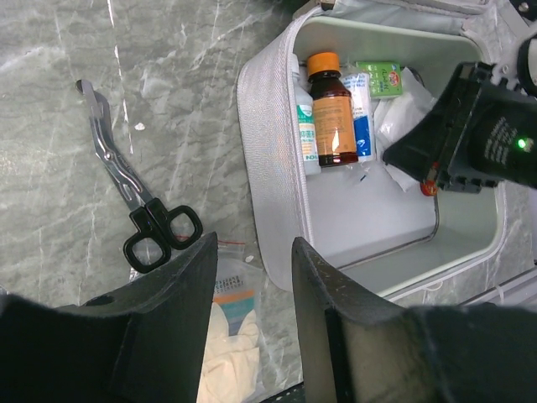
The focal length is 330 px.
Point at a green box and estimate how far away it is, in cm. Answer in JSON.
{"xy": [384, 73], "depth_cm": 33.9}
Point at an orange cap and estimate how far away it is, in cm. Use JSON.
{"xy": [321, 62], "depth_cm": 28.6}
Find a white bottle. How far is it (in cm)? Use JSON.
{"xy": [303, 98], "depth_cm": 26.1}
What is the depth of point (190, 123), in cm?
27.0
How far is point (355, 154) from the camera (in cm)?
28.9
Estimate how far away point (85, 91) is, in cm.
23.3
